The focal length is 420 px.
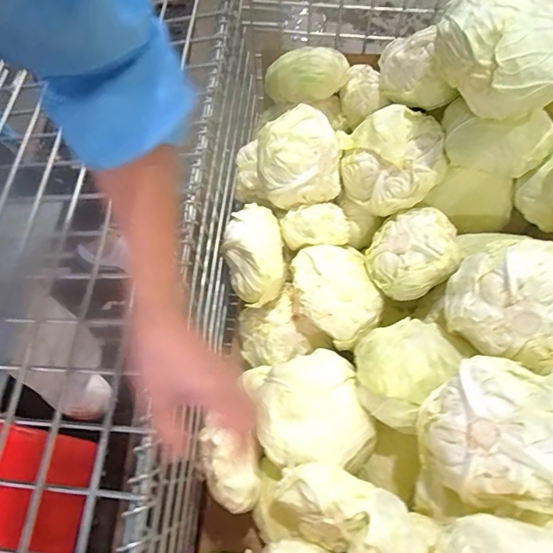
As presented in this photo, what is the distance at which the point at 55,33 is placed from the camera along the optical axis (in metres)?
0.248

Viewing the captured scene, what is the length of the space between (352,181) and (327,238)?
0.111 m

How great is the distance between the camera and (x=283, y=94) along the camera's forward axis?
72.4cm

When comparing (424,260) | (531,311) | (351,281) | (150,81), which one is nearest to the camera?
(150,81)

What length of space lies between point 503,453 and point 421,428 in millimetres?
104

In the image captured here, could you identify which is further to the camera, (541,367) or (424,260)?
(424,260)

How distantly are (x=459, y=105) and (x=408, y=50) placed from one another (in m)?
0.121

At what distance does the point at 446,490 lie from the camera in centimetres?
52.3

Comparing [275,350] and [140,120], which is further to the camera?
[275,350]

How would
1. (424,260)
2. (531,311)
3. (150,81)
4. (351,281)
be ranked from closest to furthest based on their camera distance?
(150,81)
(531,311)
(424,260)
(351,281)

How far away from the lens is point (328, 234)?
70.7cm

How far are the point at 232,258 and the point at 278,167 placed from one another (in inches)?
6.43

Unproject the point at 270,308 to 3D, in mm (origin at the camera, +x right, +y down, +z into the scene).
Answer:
(-11, 57, 743)

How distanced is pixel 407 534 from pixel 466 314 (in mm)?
282

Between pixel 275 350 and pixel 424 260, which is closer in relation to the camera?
pixel 424 260

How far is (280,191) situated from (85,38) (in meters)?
0.448

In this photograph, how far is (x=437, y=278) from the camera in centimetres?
62.9

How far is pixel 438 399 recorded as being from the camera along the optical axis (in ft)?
1.794

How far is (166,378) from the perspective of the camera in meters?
0.327

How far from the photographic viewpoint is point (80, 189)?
0.518m

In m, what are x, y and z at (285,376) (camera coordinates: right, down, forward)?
(0.013, 0.147, 0.608)

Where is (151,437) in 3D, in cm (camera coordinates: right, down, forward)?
(-11.6, 14.9, 38.0)

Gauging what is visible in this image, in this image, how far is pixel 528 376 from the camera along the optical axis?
1.620 ft
